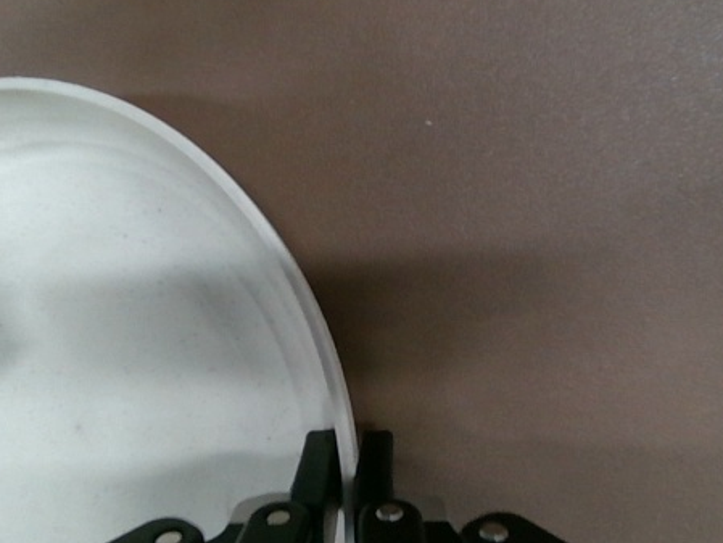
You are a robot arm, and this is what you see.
Operator: In this picture, how far from the camera is the plate at pixel (82,334)?
A) 26.9 cm B) 37.8 cm C) 19.1 cm
Robot: C) 19.1 cm
Operator: In this picture, how far from the camera is pixel (61,245)?
A) 11.7 cm B) 29.3 cm C) 18.5 cm D) 46.5 cm
Robot: C) 18.5 cm
Operator: In this picture, how far from the camera is pixel (161,31)?
A) 17.0 cm B) 29.0 cm C) 9.9 cm
Robot: A) 17.0 cm
Operator: In this picture, how far from the camera is pixel (82,408)?
A) 19.6 cm B) 9.8 cm
Robot: A) 19.6 cm
